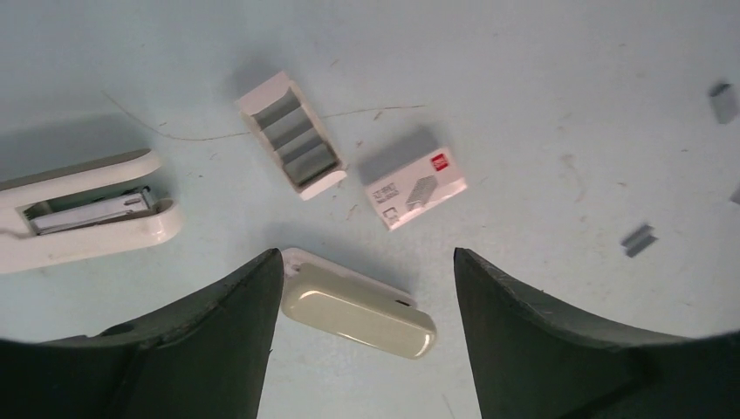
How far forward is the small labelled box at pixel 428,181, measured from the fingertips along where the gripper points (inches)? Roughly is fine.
about 3 inches
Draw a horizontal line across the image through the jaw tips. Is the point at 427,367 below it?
yes
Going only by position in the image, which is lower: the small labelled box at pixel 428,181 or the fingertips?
the fingertips
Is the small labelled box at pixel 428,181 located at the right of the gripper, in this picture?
yes
